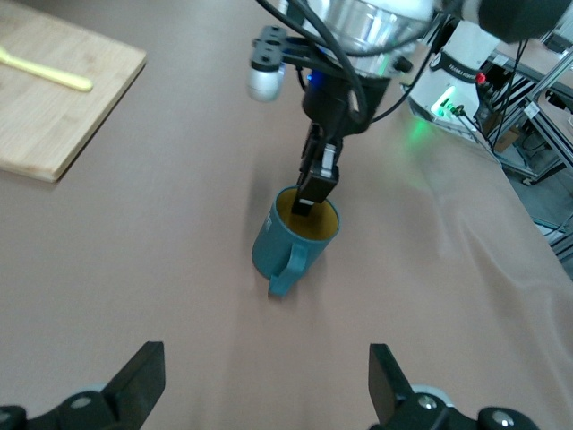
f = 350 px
From the wrist cam's point of view, where is the cup @ (291, 241) relative to the gripper's aim, horizontally and vertically? -> right by 0.5 in / up by 0.9 in
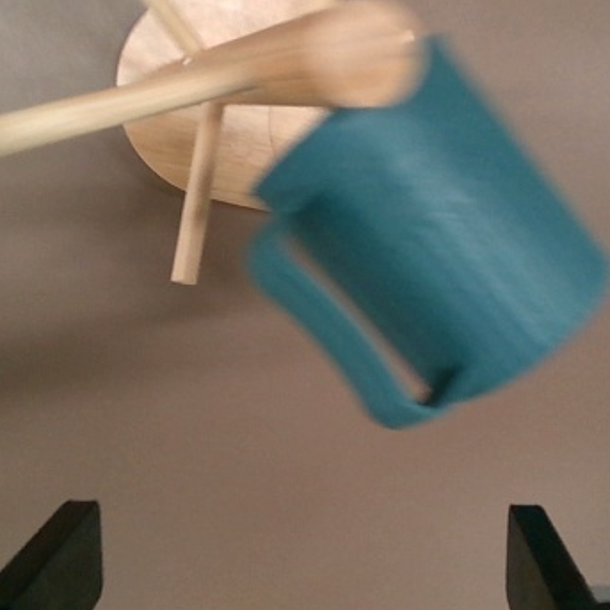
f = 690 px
From the wrist cam's point of view, where is the cup @ (418, 244) relative to the gripper's aim, horizontally and vertically? -> right by 1.2 in / up by 2.5 in
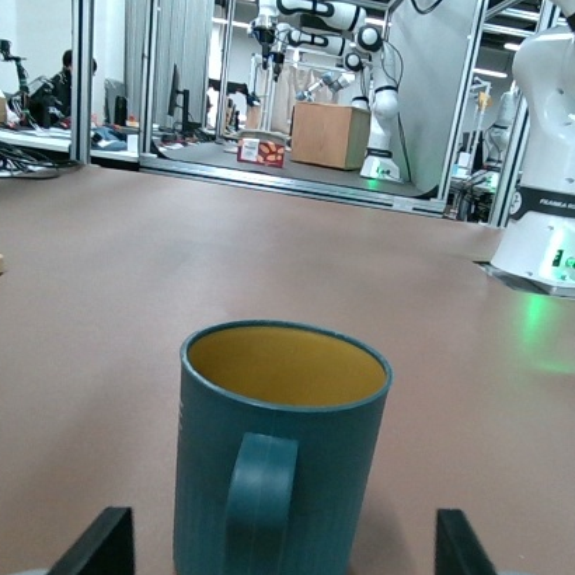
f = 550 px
From the wrist cam's point of view, where is the cup @ (295, 448) relative to the gripper's aim, horizontally and vertically? -> right by 0.1 in / up by 0.8 in
